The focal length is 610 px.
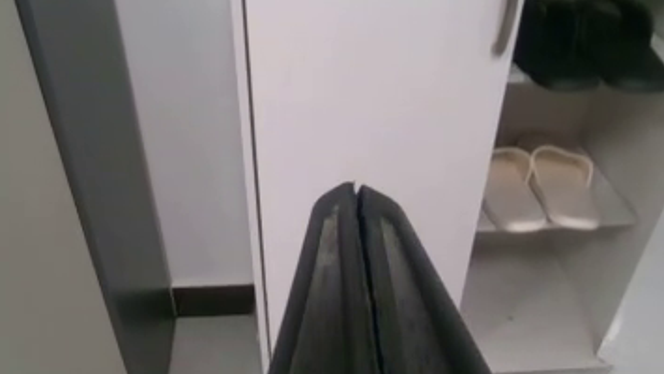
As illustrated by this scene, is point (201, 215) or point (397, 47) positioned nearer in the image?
point (397, 47)

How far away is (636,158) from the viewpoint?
0.850 metres

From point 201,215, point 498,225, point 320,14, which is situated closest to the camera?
point 320,14

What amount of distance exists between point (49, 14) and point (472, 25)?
0.420 m

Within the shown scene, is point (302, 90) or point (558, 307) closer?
point (302, 90)

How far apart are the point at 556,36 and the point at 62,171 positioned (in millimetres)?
593

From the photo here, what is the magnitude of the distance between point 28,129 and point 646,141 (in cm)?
75.7

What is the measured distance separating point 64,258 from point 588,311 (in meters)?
0.775

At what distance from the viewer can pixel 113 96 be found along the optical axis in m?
0.821

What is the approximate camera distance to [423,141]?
0.681 metres

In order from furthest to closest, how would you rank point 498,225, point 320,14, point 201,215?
point 201,215 → point 498,225 → point 320,14

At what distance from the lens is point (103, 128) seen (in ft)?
2.515

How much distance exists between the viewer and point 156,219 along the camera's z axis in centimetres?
102.6

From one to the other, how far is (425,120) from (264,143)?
177 millimetres

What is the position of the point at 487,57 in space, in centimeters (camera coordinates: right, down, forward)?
(15.5, -13.0, 63.4)

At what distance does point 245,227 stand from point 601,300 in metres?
0.584

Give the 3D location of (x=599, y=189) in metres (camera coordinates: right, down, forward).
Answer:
(0.381, 0.006, 0.887)

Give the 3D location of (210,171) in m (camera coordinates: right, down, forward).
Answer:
(-0.203, -0.024, 1.002)

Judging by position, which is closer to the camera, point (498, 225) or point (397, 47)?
point (397, 47)

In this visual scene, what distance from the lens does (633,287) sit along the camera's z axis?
2.752 ft

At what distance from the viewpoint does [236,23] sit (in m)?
0.582

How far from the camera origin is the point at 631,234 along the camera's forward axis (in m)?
0.846

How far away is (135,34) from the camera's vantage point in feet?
2.866
